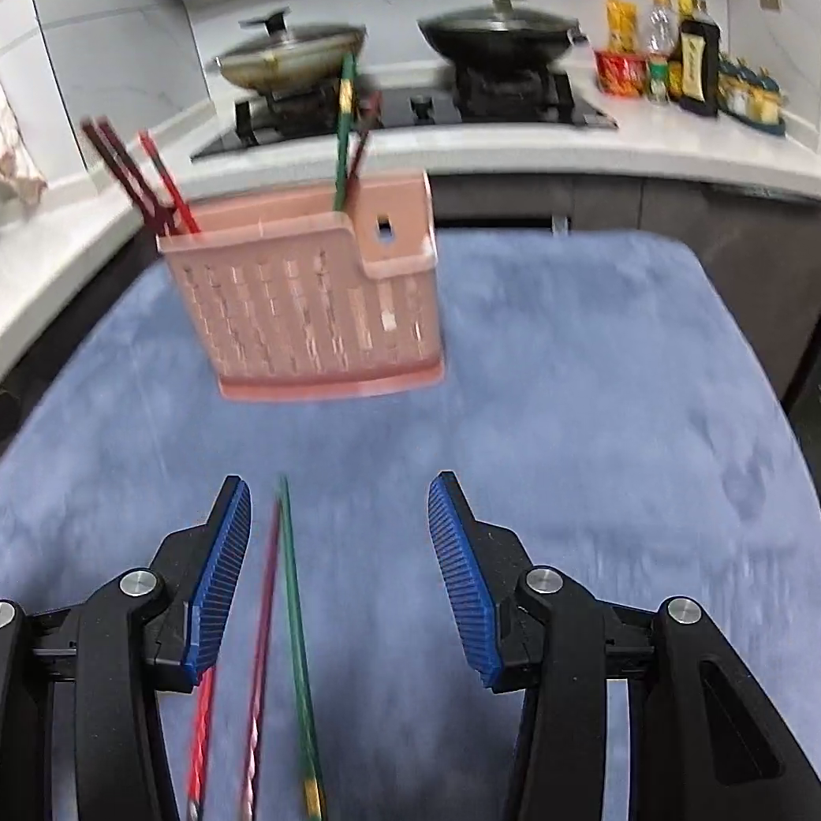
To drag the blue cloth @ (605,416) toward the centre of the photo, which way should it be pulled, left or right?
left

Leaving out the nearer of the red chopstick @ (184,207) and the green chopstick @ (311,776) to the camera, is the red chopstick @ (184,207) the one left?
yes

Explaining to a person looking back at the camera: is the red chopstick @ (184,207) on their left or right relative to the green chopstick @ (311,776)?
right

